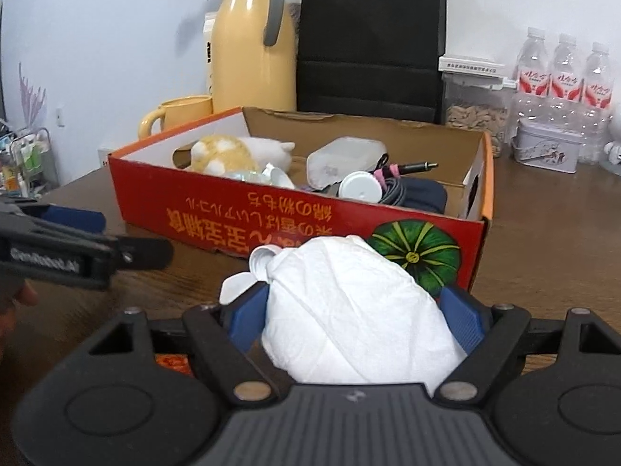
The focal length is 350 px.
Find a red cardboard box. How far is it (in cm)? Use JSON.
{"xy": [210, 213], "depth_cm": 23.9}
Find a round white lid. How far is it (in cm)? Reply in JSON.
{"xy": [360, 185], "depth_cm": 24.7}
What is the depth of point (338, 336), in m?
0.111
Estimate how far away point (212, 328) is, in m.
0.078
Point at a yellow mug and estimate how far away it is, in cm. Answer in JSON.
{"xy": [173, 112], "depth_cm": 48.6}
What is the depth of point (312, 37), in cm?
56.9
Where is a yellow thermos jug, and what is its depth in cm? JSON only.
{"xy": [252, 31], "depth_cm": 44.8}
